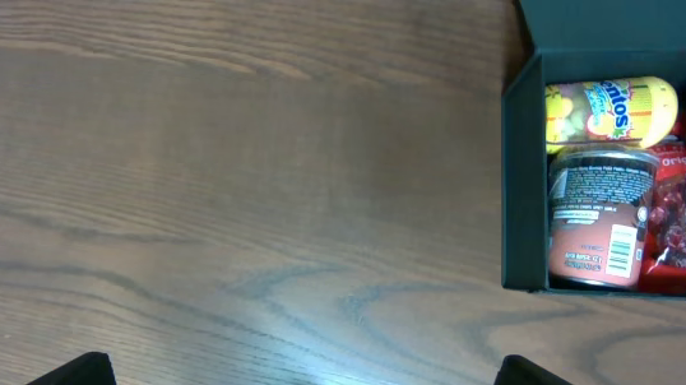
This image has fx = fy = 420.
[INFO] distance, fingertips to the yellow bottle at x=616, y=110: 35.6 cm
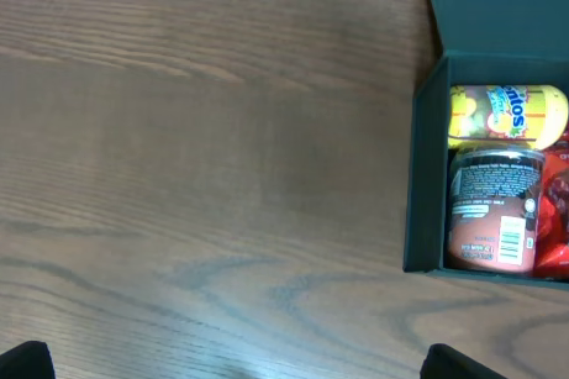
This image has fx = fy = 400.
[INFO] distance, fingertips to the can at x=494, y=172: 32.7 cm
